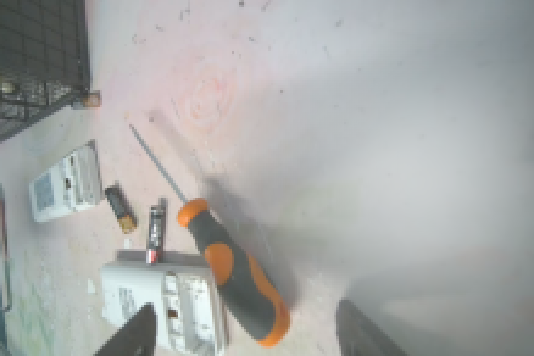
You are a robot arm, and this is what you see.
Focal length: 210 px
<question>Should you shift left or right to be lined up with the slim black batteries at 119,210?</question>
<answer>left</answer>
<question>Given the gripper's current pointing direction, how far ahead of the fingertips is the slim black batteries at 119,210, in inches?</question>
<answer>3.7 inches</answer>
